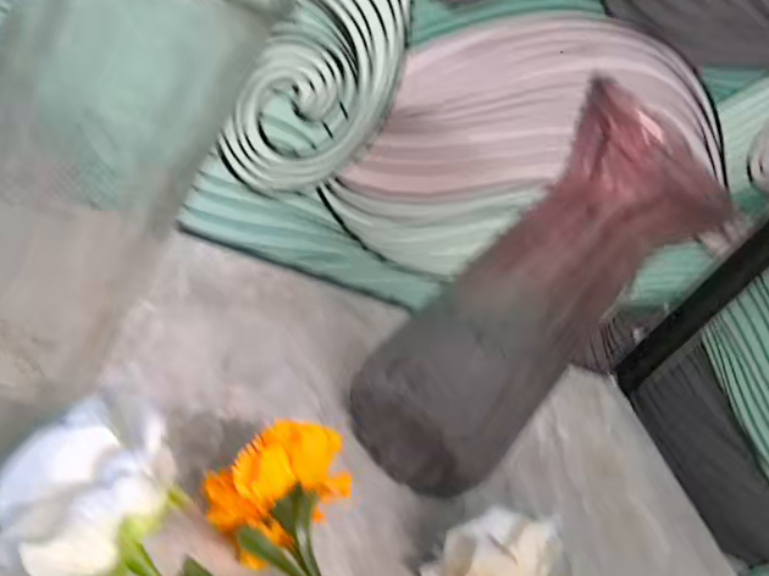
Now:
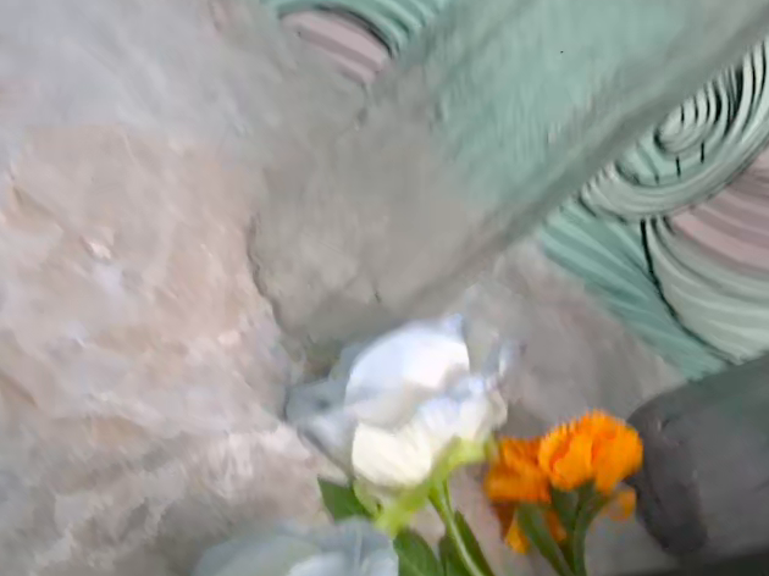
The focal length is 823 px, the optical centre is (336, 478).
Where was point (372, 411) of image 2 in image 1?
[29, 527]
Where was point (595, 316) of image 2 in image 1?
[300, 293]
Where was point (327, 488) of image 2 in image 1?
out of view
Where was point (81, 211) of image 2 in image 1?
out of view
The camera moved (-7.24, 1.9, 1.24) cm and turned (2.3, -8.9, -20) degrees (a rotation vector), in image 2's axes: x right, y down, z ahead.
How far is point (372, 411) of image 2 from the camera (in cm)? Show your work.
Same point in image 1: (29, 527)
Lens distortion: small
Corrected for the turn = (29, 527) rotated by (-2.3, 8.9, 20) degrees = (161, 475)
Disparity in x = 161 - 372 = -211 px
Pixels from centre = 161 - 336 = -175 px
Depth = (focal length × move right - pixels from centre × move ahead) / disparity = (823 × (-7.24) - (-175) × 1.24) / (-211) = (-5958.52 - (-217)) / (-211) = -5741.52 / (-211) = 27.2 cm
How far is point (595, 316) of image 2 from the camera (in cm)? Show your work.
Same point in image 1: (300, 293)
Lens distortion: small, but non-square pixels can throw off triangulation
Depth ≈ 54.9 cm
